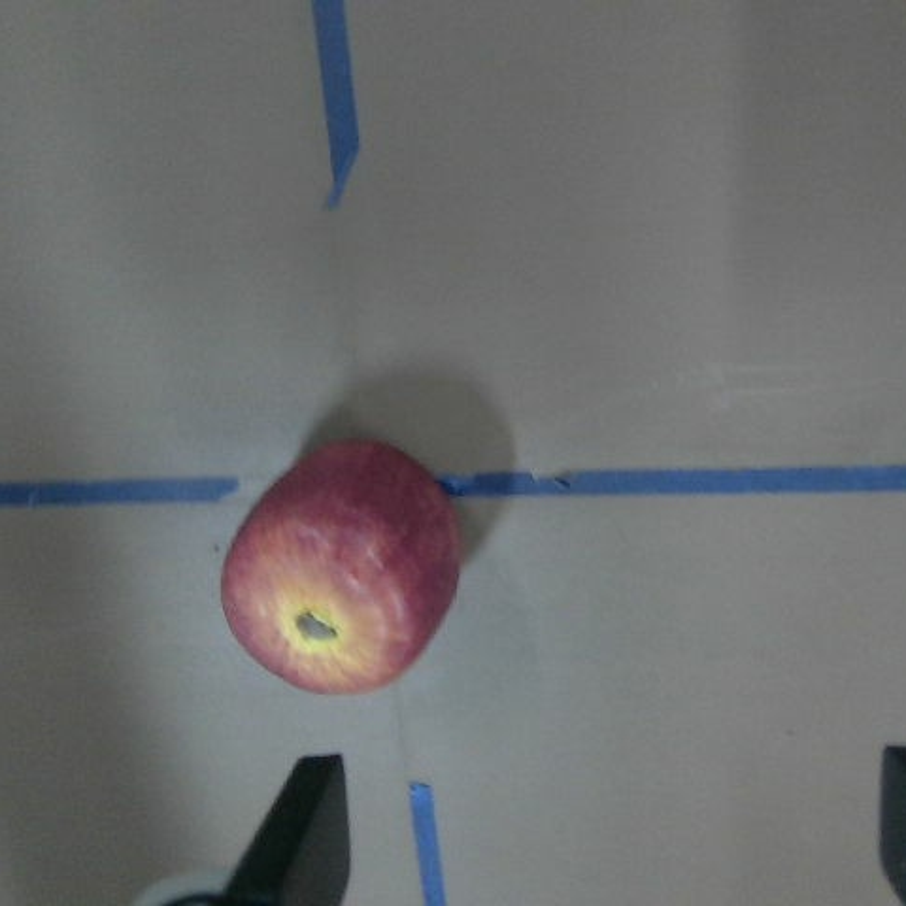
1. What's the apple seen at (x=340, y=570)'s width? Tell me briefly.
Maybe 0.069 metres.
